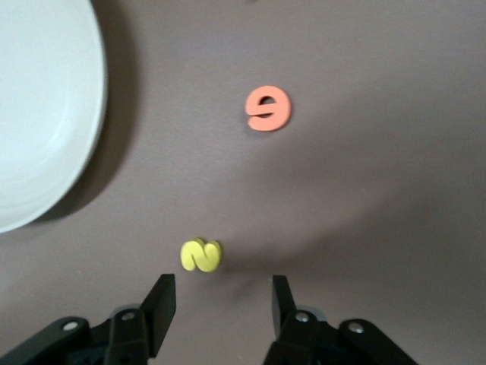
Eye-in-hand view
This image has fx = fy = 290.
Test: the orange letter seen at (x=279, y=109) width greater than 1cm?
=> yes
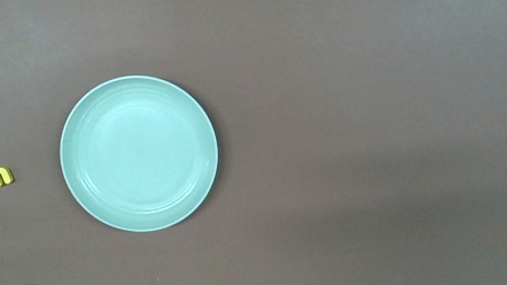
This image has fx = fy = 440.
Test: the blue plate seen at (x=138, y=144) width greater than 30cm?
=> no
